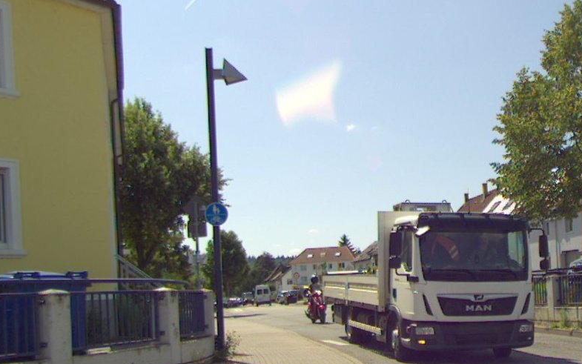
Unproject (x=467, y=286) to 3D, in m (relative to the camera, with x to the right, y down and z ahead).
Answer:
(3.00, 1.70, 12.08)

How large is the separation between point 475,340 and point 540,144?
11874mm

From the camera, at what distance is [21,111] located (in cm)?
1605

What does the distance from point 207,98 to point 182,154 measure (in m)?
33.0

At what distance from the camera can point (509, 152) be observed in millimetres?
20226

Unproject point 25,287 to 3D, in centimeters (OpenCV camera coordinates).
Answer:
(-339, 135, 1021)

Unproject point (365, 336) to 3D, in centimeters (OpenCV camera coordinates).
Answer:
(174, 344, 1675)

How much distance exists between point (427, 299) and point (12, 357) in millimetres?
6149

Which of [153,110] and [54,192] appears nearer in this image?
[54,192]

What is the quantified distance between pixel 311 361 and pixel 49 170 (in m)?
7.29

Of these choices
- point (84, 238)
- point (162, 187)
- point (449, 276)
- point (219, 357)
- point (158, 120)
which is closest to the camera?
point (449, 276)

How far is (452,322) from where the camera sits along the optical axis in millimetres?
11921

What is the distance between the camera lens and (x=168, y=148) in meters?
46.4

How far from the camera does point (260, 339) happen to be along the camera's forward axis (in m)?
16.8

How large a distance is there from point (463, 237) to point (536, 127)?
7.61 meters

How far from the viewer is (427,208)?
14003mm

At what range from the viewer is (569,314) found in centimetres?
1751

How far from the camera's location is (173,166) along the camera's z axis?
46.6 m

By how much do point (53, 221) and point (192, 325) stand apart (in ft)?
14.9

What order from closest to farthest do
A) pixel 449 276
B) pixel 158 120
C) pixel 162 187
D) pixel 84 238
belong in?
pixel 449 276 < pixel 84 238 < pixel 162 187 < pixel 158 120

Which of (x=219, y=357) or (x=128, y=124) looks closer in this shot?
(x=219, y=357)

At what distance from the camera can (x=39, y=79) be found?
1641cm

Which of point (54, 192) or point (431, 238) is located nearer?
point (431, 238)
